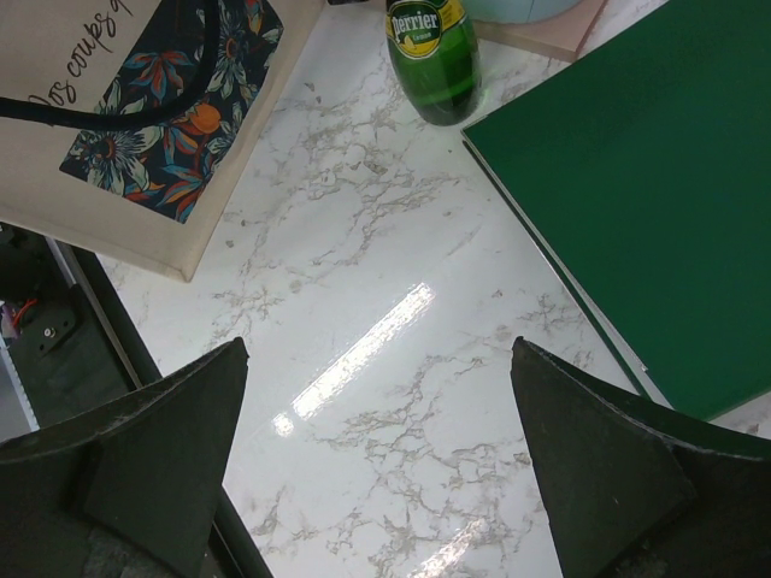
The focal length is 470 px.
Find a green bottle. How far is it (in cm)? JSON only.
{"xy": [431, 39], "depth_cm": 32.6}
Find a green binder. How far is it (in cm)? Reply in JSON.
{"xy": [630, 161], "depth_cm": 33.6}
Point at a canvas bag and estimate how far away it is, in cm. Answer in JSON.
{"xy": [137, 195], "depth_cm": 42.3}
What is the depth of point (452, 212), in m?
0.410
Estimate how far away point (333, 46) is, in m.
0.490
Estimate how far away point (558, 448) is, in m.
0.111
